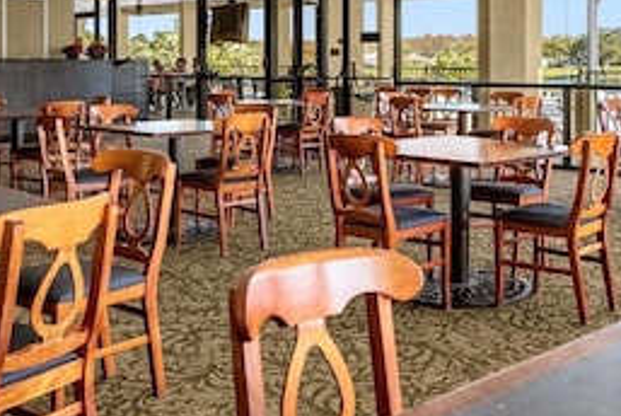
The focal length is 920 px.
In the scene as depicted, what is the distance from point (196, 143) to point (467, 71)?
17.8 ft

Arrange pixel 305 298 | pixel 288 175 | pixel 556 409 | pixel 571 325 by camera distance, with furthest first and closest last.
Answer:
1. pixel 288 175
2. pixel 571 325
3. pixel 305 298
4. pixel 556 409

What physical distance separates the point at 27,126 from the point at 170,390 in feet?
37.4

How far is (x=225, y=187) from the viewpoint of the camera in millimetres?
6384

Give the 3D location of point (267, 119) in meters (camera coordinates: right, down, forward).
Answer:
(-0.31, -0.64, 6.63)

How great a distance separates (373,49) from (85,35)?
11.3 m

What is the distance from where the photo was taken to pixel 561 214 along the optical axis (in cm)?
466

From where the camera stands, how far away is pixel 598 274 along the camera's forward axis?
545 centimetres

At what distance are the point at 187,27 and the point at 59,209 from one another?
74.4ft

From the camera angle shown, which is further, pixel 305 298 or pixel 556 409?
pixel 305 298

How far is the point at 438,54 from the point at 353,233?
40.7ft

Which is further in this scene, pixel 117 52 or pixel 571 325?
pixel 117 52

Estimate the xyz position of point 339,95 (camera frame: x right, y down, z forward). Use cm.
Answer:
(42, -161, 1304)

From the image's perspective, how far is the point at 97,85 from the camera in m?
15.6

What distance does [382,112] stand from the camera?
10996mm

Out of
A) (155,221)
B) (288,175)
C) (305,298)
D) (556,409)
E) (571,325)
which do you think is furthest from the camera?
(288,175)

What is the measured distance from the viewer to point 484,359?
13.4 feet

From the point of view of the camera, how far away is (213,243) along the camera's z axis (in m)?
6.71

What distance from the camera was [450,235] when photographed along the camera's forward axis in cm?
498

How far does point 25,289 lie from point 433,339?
190cm

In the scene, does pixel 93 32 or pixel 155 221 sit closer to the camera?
pixel 155 221

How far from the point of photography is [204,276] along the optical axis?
5756 millimetres

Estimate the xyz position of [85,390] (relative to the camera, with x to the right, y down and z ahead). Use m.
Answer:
(-0.63, 0.50, 2.76)
